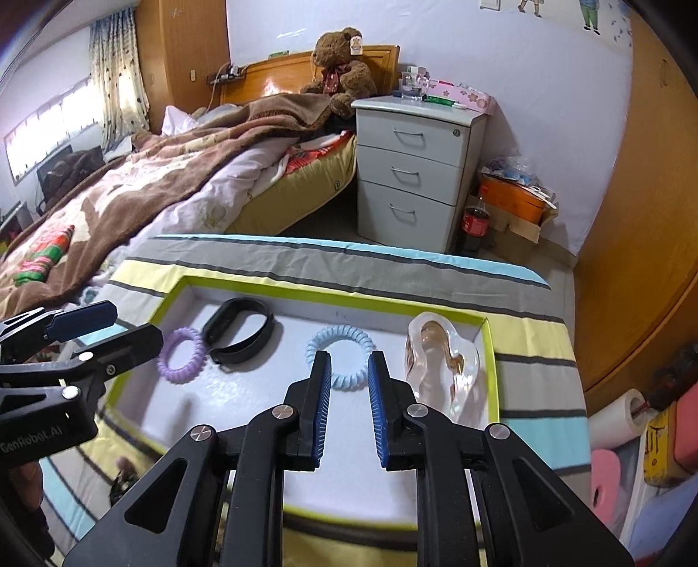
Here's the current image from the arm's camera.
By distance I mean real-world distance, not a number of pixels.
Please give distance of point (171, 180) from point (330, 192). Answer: ~0.555 m
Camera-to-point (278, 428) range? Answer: ~0.069 m
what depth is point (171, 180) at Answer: ~0.674 m
